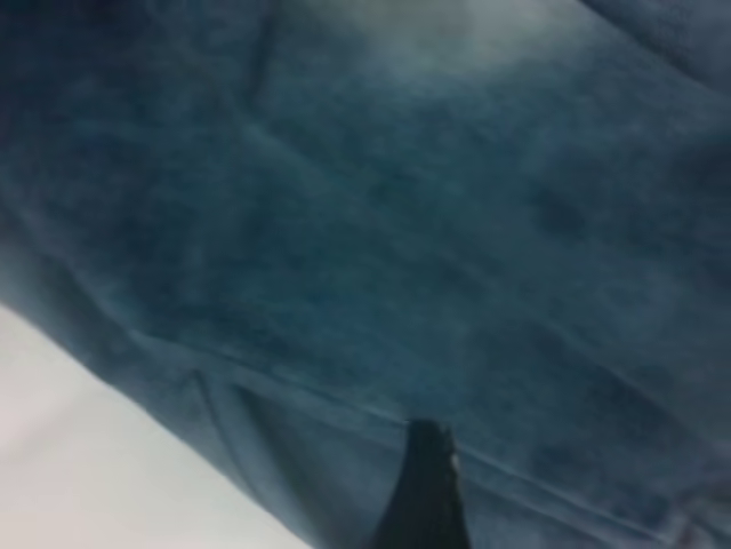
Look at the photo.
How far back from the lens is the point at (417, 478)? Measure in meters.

approx. 0.10 meters

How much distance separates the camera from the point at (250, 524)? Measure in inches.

approx. 10 inches

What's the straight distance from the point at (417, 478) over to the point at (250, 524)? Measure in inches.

approx. 7 inches

